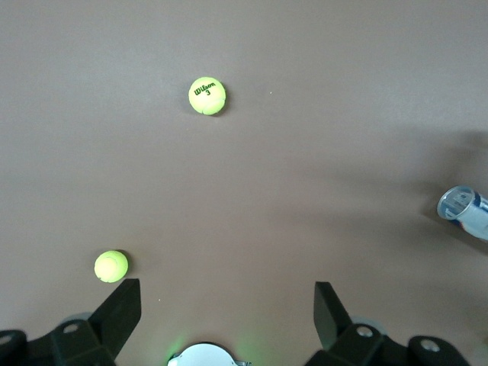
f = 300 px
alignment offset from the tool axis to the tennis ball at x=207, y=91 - Left by 60 mm and up by 200 mm.
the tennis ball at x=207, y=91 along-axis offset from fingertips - 389 mm.
